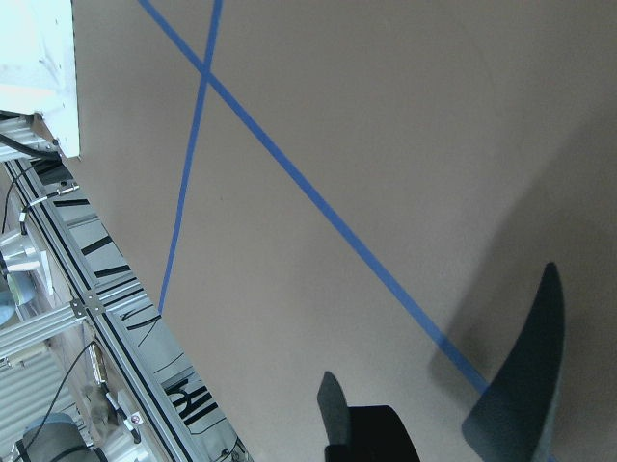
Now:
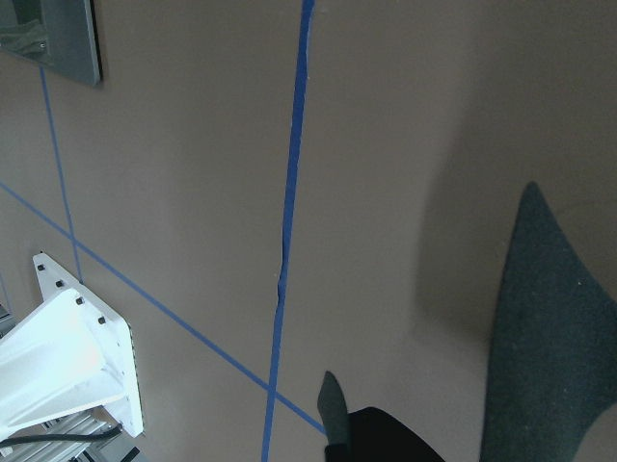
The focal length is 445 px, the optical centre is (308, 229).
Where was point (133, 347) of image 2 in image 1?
[74, 35]
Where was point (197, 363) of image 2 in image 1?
[133, 45]
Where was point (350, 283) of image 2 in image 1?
out of view
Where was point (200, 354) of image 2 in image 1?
[137, 30]
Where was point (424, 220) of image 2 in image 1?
out of view
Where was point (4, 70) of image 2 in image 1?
out of view
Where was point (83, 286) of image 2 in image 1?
out of view
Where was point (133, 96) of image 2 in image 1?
out of view
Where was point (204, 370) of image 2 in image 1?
[140, 55]
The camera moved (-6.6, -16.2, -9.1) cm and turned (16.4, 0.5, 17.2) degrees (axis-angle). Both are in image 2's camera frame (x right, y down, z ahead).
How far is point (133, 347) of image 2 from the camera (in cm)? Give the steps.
Match in image 1: (74, 35)
Lens distortion: small
Without the rotation = (74, 35) rotated by (-16.4, -0.5, -17.2) degrees = (56, 243)
Shift in y = 243 − 347 = -104 px
Pixels from centre = 243 − 229 = 14 px
Depth = (focal length × move down − pixels from centre × move ahead) ÷ shift = (445 × (-16.2) − 14 × (-9.1)) ÷ (-104) = (-7209 − (-127.4)) ÷ (-104) = -7081.6 ÷ (-104) = 68.1 cm
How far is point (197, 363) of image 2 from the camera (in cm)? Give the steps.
Match in image 1: (133, 45)
Lens distortion: small
Without the rotation = (133, 45) rotated by (-16.4, -0.5, -17.2) degrees = (113, 235)
Shift in y = 235 − 363 = -128 px
Pixels from centre = 235 − 229 = 6 px
Depth = (focal length × move down − pixels from centre × move ahead) ÷ shift = (445 × (-16.2) − 6 × (-9.1)) ÷ (-128) = (-7209 − (-54.6)) ÷ (-128) = -7154.4 ÷ (-128) = 55.9 cm
